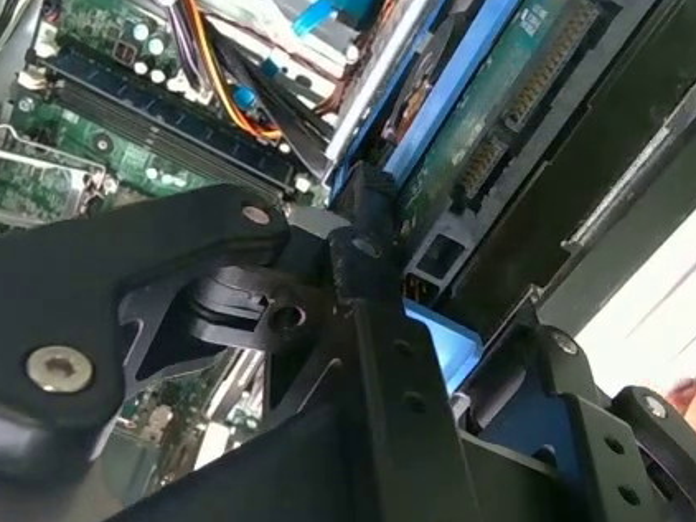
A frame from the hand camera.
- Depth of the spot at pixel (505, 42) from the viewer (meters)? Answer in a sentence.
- From the lens, the spot at pixel (505, 42) is about 0.134 meters away.
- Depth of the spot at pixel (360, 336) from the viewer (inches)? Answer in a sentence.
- The spot at pixel (360, 336) is at a depth of 3.6 inches.
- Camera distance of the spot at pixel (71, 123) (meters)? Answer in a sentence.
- The estimated depth of the spot at pixel (71, 123) from the camera is 0.368 meters.
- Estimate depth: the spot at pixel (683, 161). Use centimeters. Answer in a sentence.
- The spot at pixel (683, 161) appears at a camera distance of 18.9 centimeters.
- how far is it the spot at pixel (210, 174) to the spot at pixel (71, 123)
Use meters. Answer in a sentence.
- The segment joining the spot at pixel (210, 174) and the spot at pixel (71, 123) has a length of 0.081 meters.
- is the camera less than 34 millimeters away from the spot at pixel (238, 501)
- Nope
